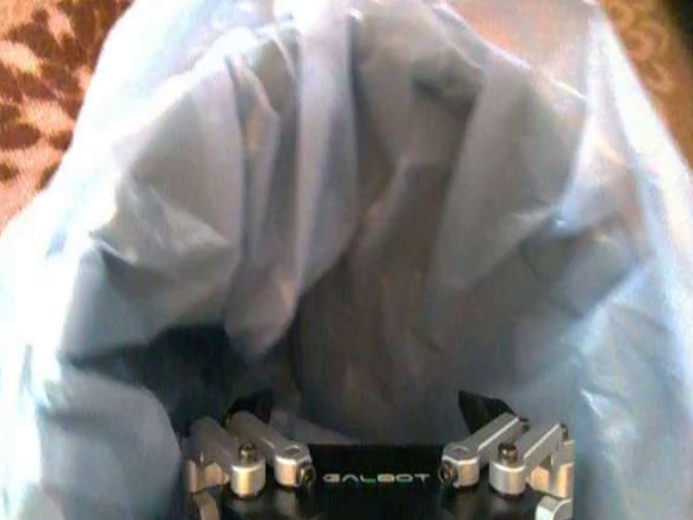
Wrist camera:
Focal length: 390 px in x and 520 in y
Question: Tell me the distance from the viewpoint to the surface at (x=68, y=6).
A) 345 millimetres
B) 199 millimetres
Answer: A

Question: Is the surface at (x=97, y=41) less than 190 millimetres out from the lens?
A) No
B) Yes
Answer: A

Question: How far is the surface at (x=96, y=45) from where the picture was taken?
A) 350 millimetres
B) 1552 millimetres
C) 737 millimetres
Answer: A

